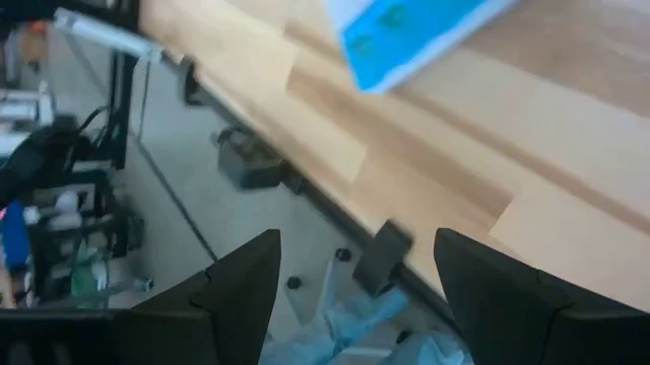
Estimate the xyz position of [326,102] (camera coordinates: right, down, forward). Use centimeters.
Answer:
(0.0, -6.9, 27.8)

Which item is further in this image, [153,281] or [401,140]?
[153,281]

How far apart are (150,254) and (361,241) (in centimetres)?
346.5

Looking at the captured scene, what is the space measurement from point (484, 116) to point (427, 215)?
0.073 meters

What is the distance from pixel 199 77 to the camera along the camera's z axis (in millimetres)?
425

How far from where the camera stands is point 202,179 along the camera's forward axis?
2.295 m

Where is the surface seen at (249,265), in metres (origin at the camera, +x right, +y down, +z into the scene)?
(-0.018, 0.019, 0.078)

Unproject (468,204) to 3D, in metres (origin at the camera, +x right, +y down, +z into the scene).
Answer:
(0.089, 0.012, 0.205)

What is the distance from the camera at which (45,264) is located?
10.218 feet

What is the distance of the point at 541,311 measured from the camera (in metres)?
0.060

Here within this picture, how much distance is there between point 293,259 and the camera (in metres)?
1.686

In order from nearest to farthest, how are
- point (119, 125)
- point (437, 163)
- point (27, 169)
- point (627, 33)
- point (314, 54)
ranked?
point (627, 33)
point (437, 163)
point (314, 54)
point (27, 169)
point (119, 125)

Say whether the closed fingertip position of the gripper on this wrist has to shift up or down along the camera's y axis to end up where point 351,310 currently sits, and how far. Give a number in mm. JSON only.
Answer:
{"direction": "down", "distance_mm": 343}

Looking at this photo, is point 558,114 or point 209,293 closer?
point 209,293

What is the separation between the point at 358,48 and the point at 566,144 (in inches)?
5.57

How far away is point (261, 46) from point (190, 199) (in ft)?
7.656

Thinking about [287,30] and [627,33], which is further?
[287,30]

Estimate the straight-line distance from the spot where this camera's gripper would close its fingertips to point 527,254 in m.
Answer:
0.130

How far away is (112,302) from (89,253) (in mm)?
564

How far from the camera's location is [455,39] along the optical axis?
199 mm

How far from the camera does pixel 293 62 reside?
30.2 cm

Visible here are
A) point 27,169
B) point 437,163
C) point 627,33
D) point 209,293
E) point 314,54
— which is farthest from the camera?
point 27,169

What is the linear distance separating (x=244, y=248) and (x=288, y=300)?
1.732 meters

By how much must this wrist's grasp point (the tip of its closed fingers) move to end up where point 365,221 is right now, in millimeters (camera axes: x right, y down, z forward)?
(20, 11, 152)

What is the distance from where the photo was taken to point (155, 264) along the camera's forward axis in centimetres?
311.2

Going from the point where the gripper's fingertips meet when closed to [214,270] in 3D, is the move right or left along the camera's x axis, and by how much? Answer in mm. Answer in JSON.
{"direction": "left", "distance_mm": 36}

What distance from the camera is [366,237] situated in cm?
26.2
